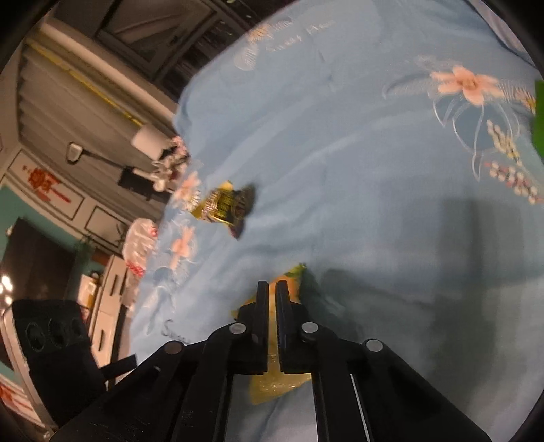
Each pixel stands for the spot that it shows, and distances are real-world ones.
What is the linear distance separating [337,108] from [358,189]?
0.538 ft

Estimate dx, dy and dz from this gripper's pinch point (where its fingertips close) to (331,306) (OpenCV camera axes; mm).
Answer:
(44, 19, 15)

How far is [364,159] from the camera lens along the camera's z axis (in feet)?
0.62

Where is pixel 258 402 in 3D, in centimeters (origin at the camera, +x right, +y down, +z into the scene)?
(-1.0, 13.8, 12.9)

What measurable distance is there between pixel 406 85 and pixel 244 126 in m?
0.36

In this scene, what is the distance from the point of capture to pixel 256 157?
33.1 centimetres

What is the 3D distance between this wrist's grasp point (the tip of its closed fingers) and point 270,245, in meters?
0.09

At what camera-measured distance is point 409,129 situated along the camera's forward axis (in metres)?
0.16

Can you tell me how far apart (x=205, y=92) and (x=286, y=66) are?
253mm

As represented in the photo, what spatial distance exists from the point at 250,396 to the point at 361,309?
0.385 feet

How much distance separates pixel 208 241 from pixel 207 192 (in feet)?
0.40

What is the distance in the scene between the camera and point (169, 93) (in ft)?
3.28

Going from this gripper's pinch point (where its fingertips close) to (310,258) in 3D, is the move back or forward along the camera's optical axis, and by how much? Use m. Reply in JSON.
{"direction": "forward", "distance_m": 0.049}

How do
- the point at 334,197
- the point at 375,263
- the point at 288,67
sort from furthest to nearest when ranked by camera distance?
the point at 288,67 → the point at 334,197 → the point at 375,263

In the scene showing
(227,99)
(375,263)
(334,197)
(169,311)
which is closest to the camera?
(375,263)

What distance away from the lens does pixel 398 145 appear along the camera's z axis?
0.17m

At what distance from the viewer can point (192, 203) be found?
1.298 feet

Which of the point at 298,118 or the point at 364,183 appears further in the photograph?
the point at 298,118

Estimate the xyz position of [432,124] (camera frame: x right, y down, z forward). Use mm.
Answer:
(166, -110, 145)

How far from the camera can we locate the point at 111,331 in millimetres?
1321

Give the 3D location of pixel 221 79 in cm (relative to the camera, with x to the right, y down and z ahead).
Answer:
(-13.1, -40.6, 43.9)

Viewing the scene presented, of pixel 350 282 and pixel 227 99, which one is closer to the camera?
pixel 350 282

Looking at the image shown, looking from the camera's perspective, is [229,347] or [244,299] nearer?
[229,347]

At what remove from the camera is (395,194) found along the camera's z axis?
0.15 m

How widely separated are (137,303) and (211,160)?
14.86 inches

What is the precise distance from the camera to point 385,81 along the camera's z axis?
0.713ft

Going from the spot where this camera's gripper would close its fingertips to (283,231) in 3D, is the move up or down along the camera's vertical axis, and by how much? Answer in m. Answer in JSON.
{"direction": "up", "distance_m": 0.037}
